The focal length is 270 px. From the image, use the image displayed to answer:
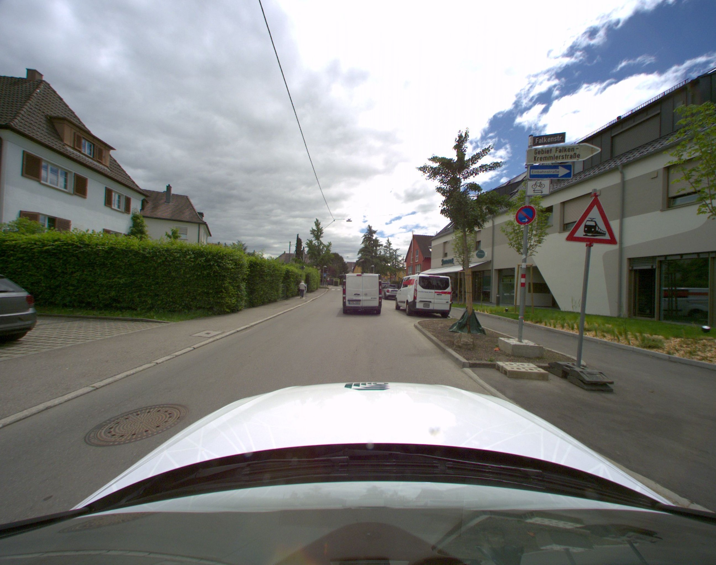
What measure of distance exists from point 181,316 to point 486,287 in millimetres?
21282

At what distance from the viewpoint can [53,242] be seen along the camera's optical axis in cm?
893

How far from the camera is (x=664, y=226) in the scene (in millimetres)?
10733

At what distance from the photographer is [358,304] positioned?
475 inches

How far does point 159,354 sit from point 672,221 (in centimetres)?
1736

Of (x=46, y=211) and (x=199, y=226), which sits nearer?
(x=46, y=211)

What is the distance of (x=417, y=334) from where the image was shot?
7554mm

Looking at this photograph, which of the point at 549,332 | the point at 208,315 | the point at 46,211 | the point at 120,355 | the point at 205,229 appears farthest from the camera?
the point at 205,229

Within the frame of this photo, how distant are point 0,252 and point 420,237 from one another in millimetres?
44666

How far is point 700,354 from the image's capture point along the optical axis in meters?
5.54

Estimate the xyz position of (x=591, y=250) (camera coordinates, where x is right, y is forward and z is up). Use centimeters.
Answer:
(1158, 1358, 155)

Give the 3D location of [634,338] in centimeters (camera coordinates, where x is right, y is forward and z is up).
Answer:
(689, 679, -145)

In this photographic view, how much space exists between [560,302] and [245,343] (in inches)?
652

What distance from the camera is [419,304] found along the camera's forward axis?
1207cm

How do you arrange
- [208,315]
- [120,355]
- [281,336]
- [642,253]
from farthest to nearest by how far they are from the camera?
[642,253], [208,315], [281,336], [120,355]

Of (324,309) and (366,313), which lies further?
(324,309)

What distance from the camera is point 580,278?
14107 mm

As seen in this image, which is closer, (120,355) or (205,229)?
(120,355)

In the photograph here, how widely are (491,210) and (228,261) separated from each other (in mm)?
9607

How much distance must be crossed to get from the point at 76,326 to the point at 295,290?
1636 centimetres

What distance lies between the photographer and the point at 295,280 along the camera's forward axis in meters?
23.3

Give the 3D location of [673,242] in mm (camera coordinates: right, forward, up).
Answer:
(12064, 10413, 1493)

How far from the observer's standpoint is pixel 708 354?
18.0 ft
